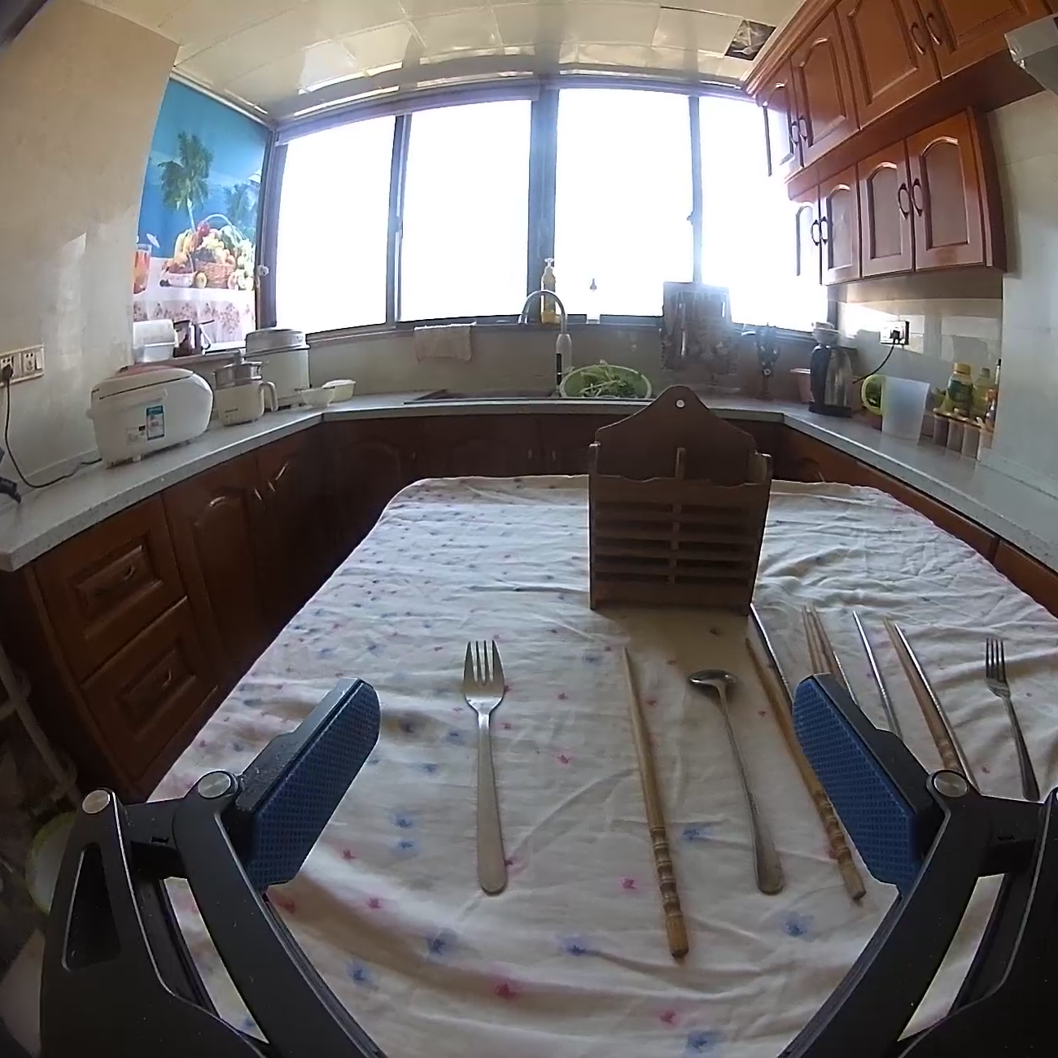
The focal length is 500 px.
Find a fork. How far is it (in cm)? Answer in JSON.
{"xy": [483, 681], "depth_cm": 32.7}
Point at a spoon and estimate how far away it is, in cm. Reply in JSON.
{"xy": [718, 681], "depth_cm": 32.4}
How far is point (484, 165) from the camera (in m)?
1.739
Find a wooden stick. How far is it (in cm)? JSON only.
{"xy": [677, 934], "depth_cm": 15.8}
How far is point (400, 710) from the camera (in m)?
0.293
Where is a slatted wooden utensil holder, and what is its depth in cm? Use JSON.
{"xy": [677, 479], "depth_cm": 38.0}
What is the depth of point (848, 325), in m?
1.846
